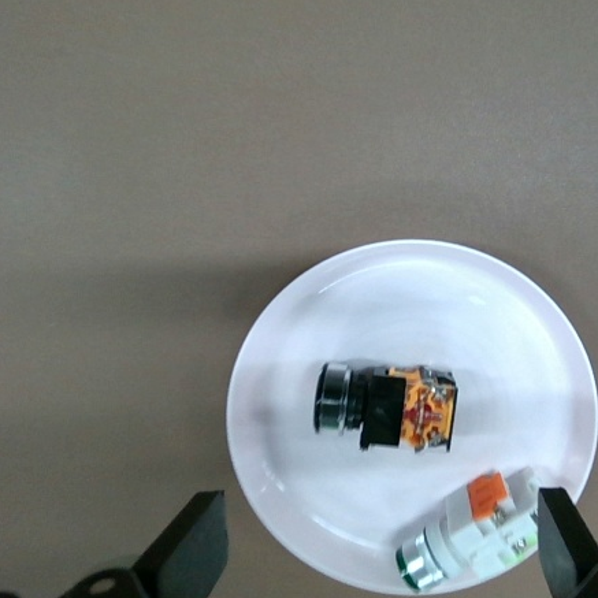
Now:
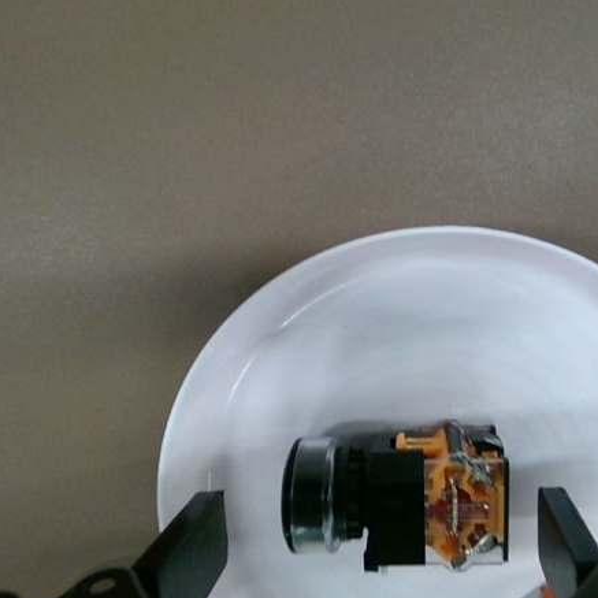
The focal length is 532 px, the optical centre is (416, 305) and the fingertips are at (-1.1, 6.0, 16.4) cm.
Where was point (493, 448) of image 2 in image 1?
[449, 382]
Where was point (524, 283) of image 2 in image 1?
[483, 284]
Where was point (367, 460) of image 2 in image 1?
[369, 381]
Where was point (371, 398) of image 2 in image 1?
[374, 345]
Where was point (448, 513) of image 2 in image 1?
[416, 417]
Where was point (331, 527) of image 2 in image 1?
[344, 419]
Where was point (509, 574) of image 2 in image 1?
[449, 470]
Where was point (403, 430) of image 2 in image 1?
[394, 366]
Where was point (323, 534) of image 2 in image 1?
[338, 423]
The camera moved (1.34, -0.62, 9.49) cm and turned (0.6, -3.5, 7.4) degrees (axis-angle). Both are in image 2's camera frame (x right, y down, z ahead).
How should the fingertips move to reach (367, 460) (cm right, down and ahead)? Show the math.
Match in image 1: (369, 381)
Lens distortion: small
Without the rotation = (369, 381) rotated by (-0.6, 3.5, -7.4) degrees = (412, 390)
Shift in y = 390 - 460 = -70 px
Pixels from centre = 390 - 305 = 85 px
Depth = (focal length * move down - pixels from centre * move ahead) / shift = (532 * (-0.62) - 85 * 9.49) / (-70) = (-329.84 - 806.65) / (-70) = -1136.49 / (-70) = 16.2 cm
Right of the camera = (x - centre x) * depth / focal length = (367 - 416) * 16.2 / 532 = -1.5 cm
Down from the camera = (y - centre y) * depth / focal length = (460 - 305) * 16.2 / 532 = 4.7 cm
Offset = (right, down, depth) - fingertips = (-1.5, 4.7, 16.2) - (-1.1, 6.0, 16.4) = (-0.4, -1.3, -0.2) cm
Would closing now pinch that exact spot? maybe
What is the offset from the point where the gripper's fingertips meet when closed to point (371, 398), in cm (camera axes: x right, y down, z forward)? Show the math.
Match in image 1: (374, 345)
Lens distortion: small
Without the rotation = (374, 345) rotated by (-0.6, 3.5, -7.4) degrees = (412, 353)
Shift in y = 353 - 398 = -45 px
Pixels from centre = 353 - 305 = 48 px
Depth = (focal length * move down - pixels from centre * move ahead) / shift = (532 * (-0.62) - 48 * 9.49) / (-45) = (-329.84 - 455.52) / (-45) = -785.36 / (-45) = 17.5 cm
Right of the camera = (x - centre x) * depth / focal length = (371 - 416) * 17.5 / 532 = -1.5 cm
Down from the camera = (y - centre y) * depth / focal length = (398 - 305) * 17.5 / 532 = 3.1 cm
Offset = (right, down, depth) - fingertips = (-1.5, 3.1, 17.5) - (-1.1, 6.0, 16.4) = (-0.4, -2.9, 1.1) cm
Would closing now pinch that exact spot? no
